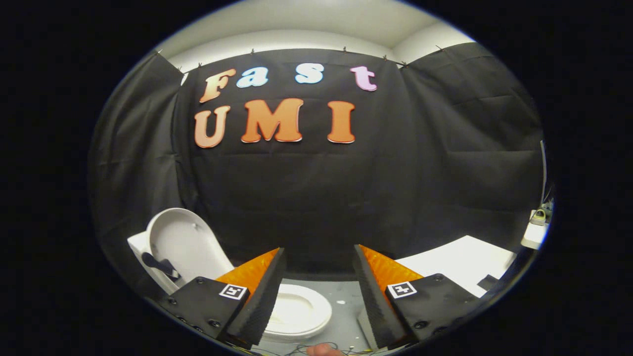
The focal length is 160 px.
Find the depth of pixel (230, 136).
The camera sees pixel (230, 136) at a depth of 95.3 cm.
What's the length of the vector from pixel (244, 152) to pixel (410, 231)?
Measured point to point, pixel (244, 152) and pixel (410, 231) are 136.2 cm apart.
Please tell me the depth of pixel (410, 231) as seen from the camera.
The distance between the lens and pixel (410, 231) is 105.9 cm.
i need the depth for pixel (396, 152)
The distance between the lens and pixel (396, 152) is 101.2 cm.
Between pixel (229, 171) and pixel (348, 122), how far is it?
The direct distance between pixel (348, 122) and pixel (229, 171) works out to 88.6 cm.
